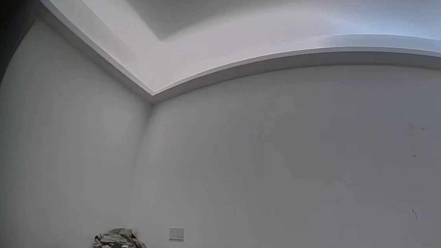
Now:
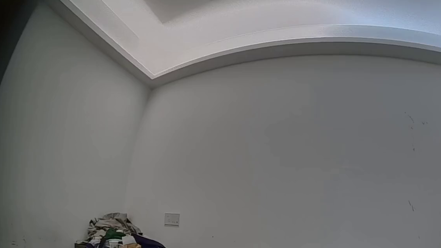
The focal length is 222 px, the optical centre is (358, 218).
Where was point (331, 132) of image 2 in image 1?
[331, 142]
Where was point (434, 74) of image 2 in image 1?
[431, 78]
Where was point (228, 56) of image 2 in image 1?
[226, 71]
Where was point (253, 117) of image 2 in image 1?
[253, 130]
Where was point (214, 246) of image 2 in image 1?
out of view
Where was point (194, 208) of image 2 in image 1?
[198, 223]
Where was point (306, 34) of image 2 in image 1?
[302, 46]
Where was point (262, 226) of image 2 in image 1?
[266, 239]
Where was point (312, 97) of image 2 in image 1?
[311, 109]
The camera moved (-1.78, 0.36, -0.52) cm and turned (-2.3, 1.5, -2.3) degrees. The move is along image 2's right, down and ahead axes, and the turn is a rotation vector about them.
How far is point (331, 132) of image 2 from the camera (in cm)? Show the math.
In image 1: (331, 142)
Lens distortion: too large to triangulate
Depth ≈ 142.9 cm
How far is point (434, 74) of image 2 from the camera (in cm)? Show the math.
In image 1: (431, 78)
Lens distortion: too large to triangulate
Depth ≈ 148.6 cm
